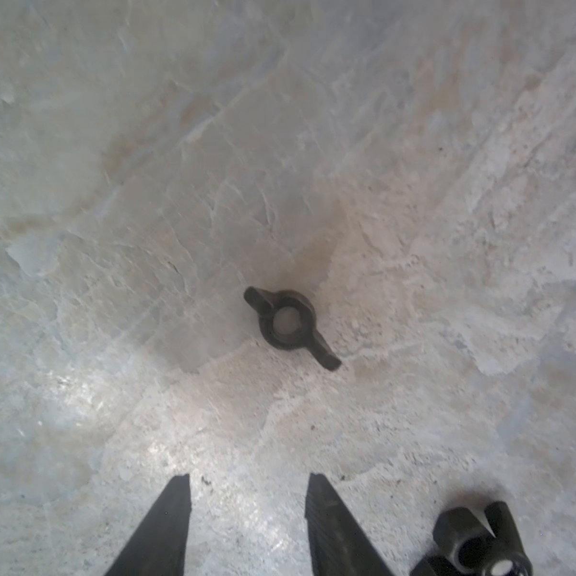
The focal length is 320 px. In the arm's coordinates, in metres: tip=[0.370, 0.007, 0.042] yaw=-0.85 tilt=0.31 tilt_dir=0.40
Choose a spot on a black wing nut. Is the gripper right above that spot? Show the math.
Black wing nut: pixel (289, 323)
Where the gripper would land: (238, 426)
Gap right in the picture ≈ 0.019 m
Gap up in the picture ≈ 0.039 m
Picture right, in the arm's axes = (cos(yaw), sin(yaw)) = (cos(-0.85), sin(-0.85)) = (0.660, -0.751)
Picture up, in the arm's axes = (-sin(yaw), cos(yaw)) = (0.751, 0.660)
Move = gap right × picture right + gap up × picture up = 0.019 × (0.660, -0.751) + 0.039 × (0.751, 0.660) = (0.042, 0.011) m
Goal = tip + move = (0.370, 0.007) + (0.042, 0.011) = (0.412, 0.018) m
Distance to move = √(0.042² + 0.011²) = 0.043 m
Lined up (within 0.02 m)? 0.043 ≥ 0.02, so no
